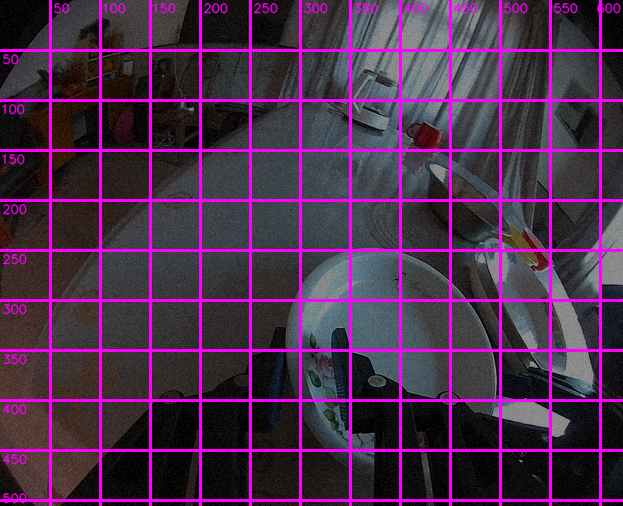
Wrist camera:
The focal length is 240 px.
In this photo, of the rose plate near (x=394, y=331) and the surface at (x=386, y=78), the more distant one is the surface at (x=386, y=78).
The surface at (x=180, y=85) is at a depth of 135.1 cm.
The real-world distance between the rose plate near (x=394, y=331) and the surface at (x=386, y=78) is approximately 61.3 cm.
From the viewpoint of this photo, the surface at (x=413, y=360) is 13.9 cm away.
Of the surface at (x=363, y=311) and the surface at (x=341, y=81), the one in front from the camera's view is the surface at (x=363, y=311).
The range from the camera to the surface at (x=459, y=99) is 112.3 cm.
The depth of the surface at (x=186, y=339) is 11.2 cm.
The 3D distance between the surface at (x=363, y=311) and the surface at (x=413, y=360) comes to 4.9 cm.
